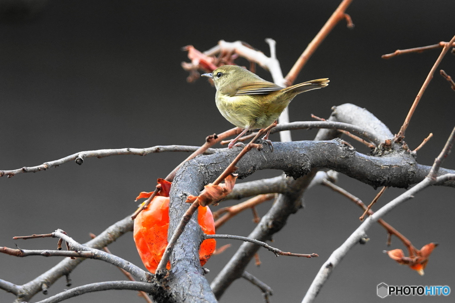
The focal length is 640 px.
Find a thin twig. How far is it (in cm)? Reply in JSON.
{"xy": [258, 243], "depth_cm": 56.3}
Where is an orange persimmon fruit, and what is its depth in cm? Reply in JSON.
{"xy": [159, 227], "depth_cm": 68.5}
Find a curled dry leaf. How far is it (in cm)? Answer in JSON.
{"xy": [214, 192], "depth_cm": 54.0}
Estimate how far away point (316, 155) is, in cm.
81.1
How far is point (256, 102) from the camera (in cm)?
101.8
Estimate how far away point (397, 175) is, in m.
0.848
